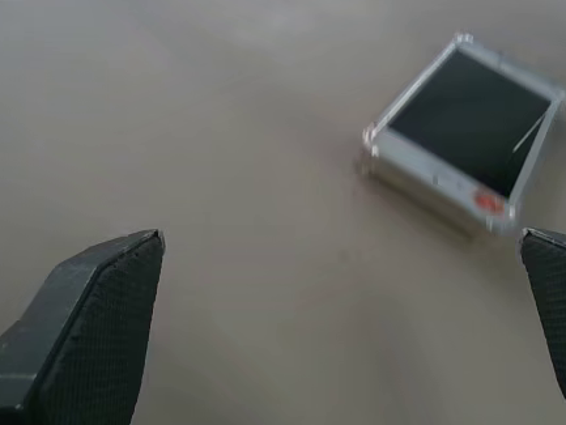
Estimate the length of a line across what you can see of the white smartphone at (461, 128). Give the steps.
True size ~ 5.8 cm
Endpoints: (401, 94), (534, 170)
Size in pixels = sqrt((534 - 401)**2 + (170 - 94)**2) = 153 px
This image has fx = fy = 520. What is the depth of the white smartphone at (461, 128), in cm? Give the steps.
Distance from the camera = focal length * true size / size in pixels = 520 * 5.8 / 153 = 19.7 cm
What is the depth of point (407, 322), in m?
0.141
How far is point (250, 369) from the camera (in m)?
0.115
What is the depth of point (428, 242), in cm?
16.7
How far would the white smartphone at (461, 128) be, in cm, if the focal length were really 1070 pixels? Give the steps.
Distance from the camera = focal length * true size / size in pixels = 1070 * 5.8 / 153 = 40.6 cm
